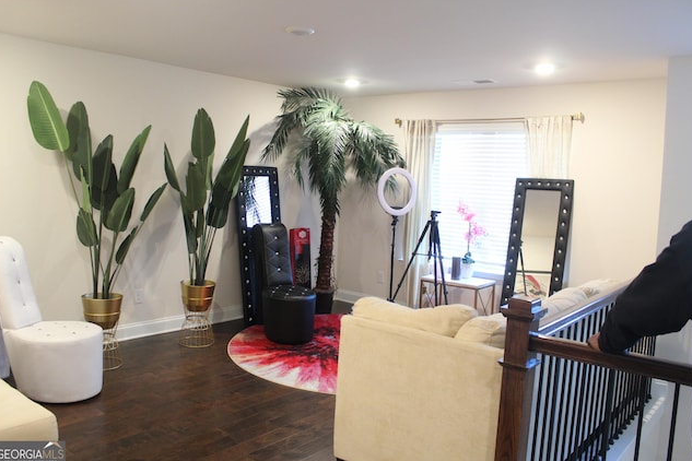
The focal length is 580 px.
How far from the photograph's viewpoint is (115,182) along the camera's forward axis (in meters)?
4.58

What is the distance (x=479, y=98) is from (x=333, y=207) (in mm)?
1842

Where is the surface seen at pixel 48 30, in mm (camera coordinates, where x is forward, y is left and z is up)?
(4031, 2069, 1396)

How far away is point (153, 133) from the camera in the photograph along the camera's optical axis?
5159mm

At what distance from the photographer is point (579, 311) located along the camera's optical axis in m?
2.79

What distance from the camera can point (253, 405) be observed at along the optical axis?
3.79 m

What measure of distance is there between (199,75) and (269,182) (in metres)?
1.29

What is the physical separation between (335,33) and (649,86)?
281cm

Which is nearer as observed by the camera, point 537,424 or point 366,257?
point 537,424

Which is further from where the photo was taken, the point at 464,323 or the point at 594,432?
the point at 594,432

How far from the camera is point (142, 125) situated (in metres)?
5.06

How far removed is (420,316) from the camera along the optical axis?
282 cm

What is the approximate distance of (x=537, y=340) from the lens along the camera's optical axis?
81.9 inches

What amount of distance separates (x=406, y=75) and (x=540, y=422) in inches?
136

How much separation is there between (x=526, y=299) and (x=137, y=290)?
3953 mm

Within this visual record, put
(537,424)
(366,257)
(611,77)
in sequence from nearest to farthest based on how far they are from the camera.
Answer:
1. (537,424)
2. (611,77)
3. (366,257)

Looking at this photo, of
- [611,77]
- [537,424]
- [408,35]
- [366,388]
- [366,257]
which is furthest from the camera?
[366,257]

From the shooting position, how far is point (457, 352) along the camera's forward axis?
8.50ft

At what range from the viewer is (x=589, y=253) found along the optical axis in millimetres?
5178

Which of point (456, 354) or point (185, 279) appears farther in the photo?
point (185, 279)

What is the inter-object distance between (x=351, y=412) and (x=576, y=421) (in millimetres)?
1140

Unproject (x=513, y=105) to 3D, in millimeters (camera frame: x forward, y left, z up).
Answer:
(5596, -1615, 1209)

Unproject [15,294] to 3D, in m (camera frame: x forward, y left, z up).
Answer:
(3.78, 2.16, -0.42)
